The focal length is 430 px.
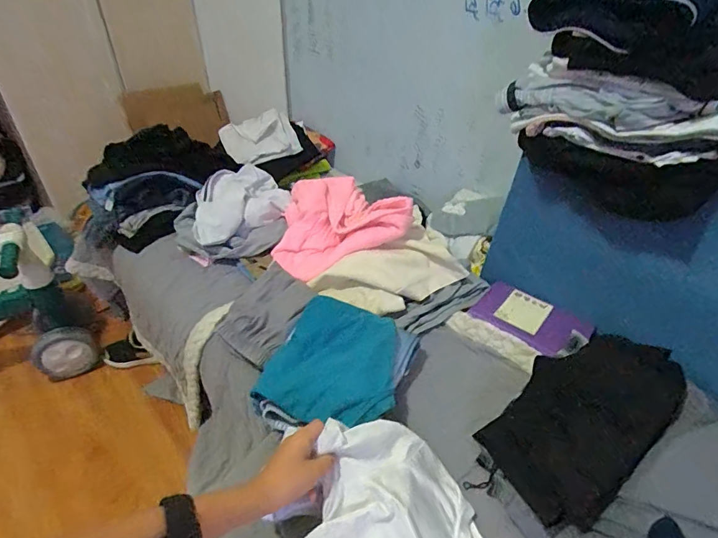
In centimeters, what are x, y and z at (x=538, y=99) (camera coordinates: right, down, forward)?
(28.7, -27.1, 69.3)

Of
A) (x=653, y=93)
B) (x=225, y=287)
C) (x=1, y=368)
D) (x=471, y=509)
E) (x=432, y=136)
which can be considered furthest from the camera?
(x=1, y=368)

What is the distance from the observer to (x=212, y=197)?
102.6 centimetres

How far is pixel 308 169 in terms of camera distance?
133.8 centimetres

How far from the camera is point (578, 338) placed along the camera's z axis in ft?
2.331

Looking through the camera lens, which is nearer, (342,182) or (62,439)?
(342,182)

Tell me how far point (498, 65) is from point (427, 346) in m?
0.644

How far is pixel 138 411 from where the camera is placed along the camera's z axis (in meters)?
1.296

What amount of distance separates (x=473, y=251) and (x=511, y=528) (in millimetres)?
542

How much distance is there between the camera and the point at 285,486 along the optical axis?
0.418 m

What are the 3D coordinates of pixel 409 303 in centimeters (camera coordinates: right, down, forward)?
(9.7, 6.5, 81.9)

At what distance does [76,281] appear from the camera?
4.746 feet

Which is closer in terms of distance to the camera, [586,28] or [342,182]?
[586,28]

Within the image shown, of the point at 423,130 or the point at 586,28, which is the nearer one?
the point at 586,28

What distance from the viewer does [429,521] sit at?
48.3 centimetres

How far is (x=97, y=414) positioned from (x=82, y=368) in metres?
0.142

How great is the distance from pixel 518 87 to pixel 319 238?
1.571 feet

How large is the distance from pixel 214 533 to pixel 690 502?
515mm

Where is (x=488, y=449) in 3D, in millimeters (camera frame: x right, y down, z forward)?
(180, 250, 600)

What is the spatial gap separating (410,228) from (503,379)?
13.52 inches

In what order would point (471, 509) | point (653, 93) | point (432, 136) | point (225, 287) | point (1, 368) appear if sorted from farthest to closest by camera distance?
point (1, 368), point (432, 136), point (225, 287), point (653, 93), point (471, 509)

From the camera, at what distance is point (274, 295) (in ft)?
2.656

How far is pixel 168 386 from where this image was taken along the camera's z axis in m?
1.247
